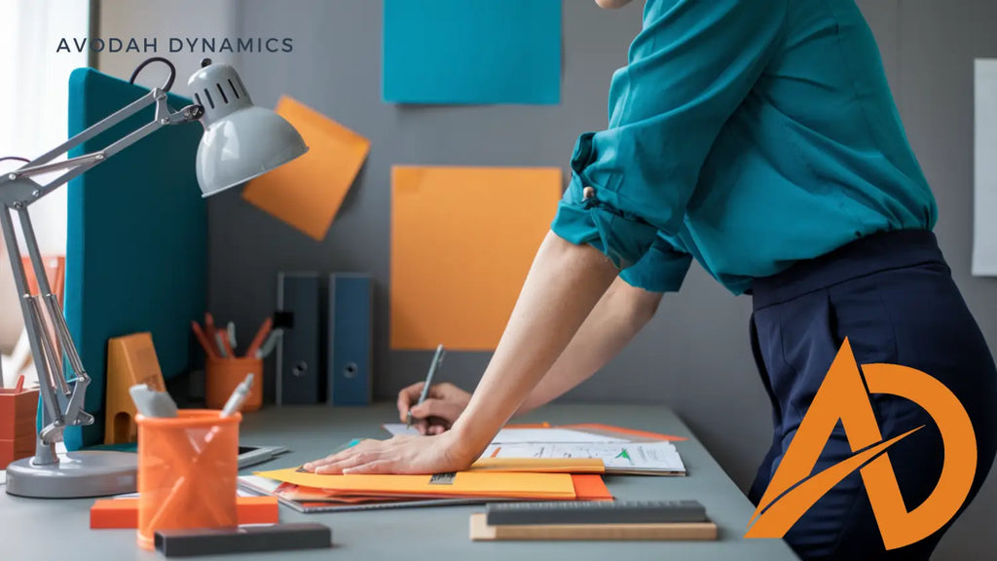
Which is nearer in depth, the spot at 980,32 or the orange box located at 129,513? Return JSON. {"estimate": "orange box located at 129,513"}
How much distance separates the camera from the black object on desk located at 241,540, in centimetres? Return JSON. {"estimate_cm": 107.0}
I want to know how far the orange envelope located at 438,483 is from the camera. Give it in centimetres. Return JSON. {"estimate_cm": 127.9}
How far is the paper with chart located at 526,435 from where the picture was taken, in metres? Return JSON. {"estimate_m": 1.659}
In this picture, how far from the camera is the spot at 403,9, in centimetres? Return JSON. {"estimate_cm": 209.6}
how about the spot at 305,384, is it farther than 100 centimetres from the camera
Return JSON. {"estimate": true}
